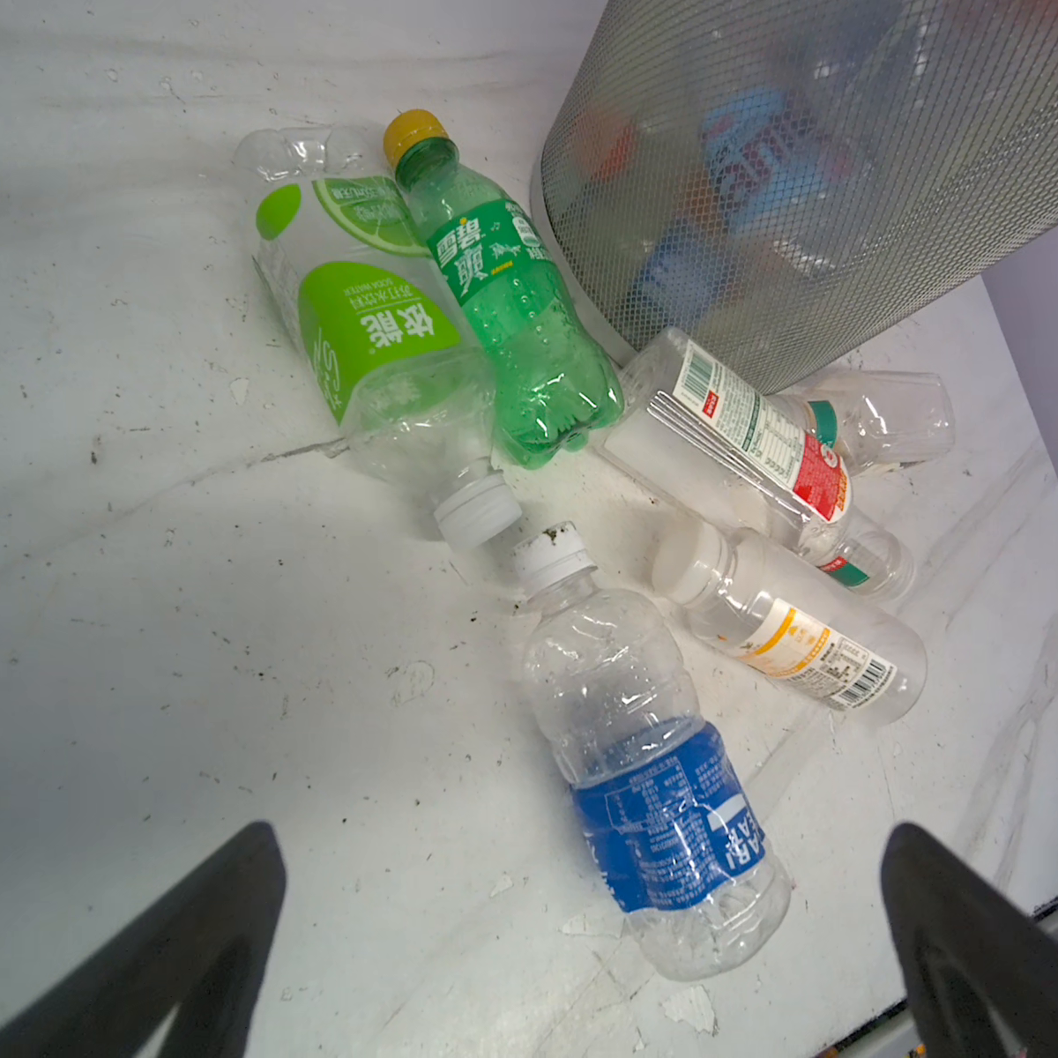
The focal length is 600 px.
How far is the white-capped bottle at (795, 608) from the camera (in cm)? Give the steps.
Actual size ≈ 5.3 cm
Edge pixels: (758, 669), (817, 574)
Size in the image = √((817 - 758)² + (669 - 574)²) = 112 px
Distance = focal length × actual size / size in the image = 600 × 5.3 / 112 = 28.4 cm
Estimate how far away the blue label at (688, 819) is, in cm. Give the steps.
Actual size ≈ 5.9 cm
Edge pixels: (599, 865), (742, 793)
Size in the image = √((742 - 599)² + (865 - 793)²) = 160 px
Distance = focal length × actual size / size in the image = 600 × 5.9 / 160 = 22.1 cm
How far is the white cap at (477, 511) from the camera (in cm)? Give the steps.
Actual size ≈ 3.1 cm
Edge pixels: (441, 533), (512, 491)
Size in the image = √((512 - 441)² + (533 - 491)²) = 82 px
Distance = focal length × actual size / size in the image = 600 × 3.1 / 82 = 22.7 cm
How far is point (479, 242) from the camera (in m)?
0.251
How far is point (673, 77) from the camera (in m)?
0.251
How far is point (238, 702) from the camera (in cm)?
20.6
